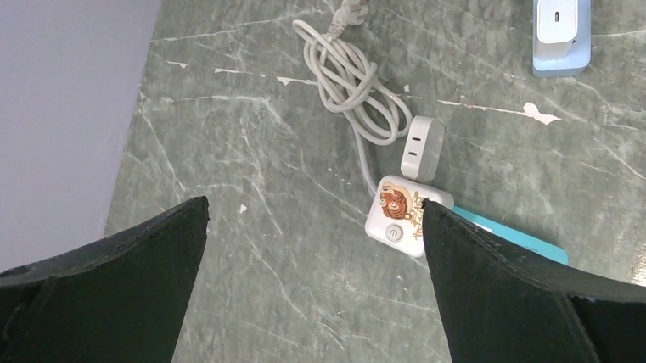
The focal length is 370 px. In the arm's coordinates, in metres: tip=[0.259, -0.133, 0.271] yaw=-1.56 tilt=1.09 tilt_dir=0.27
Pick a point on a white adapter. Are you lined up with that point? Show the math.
White adapter: at (426, 133)
Spot straight below the gripper: (437, 211)
Error right in the image ≈ 0.010 m (measured in the arm's xy plane; from this camera angle, the point appears left of the landing spot)
Error up in the image ≈ 0.063 m
Image right, in the arm's axes = (cos(yaw), sin(yaw)) = (cos(-1.56), sin(-1.56)) = (0.011, -1.000)
Image up, in the arm's axes = (-sin(yaw), cos(yaw)) = (1.000, 0.011)
Move = error right · image right + error up · image up = 0.010 · (0.011, -1.000) + 0.063 · (1.000, 0.011) = (0.063, -0.009) m
New position = tip + move = (0.259, -0.133) + (0.063, -0.009) = (0.322, -0.142) m
Distance to move = √(0.063² + (-0.009)²) = 0.064 m
Lined up (within 0.02 m)? 0.064 ≥ 0.02, so no
